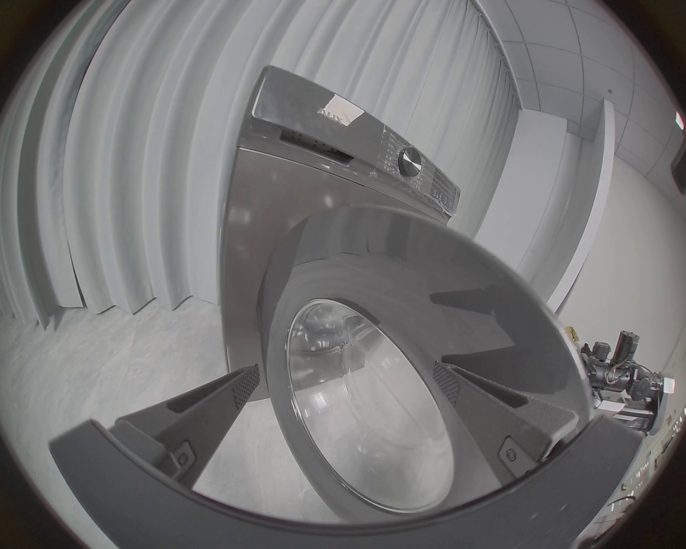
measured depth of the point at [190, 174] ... 0.528 m
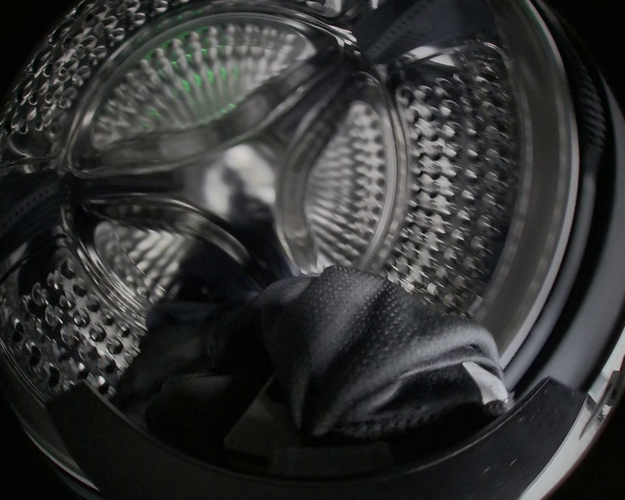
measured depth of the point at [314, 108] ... 0.155 m
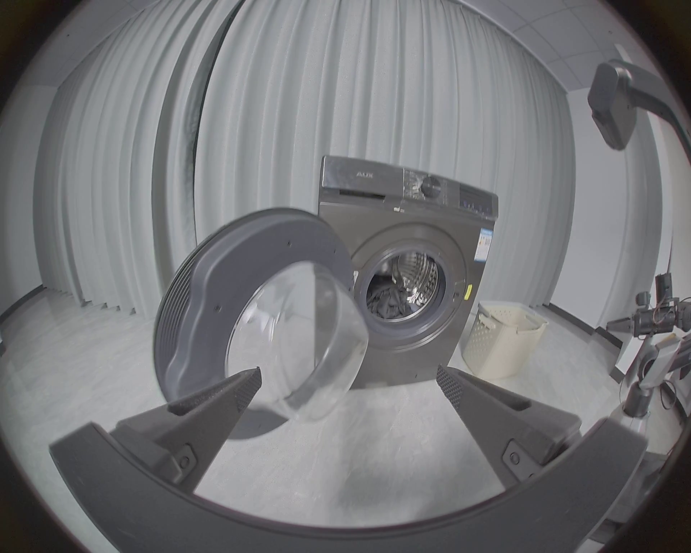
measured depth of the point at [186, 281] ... 0.166 m
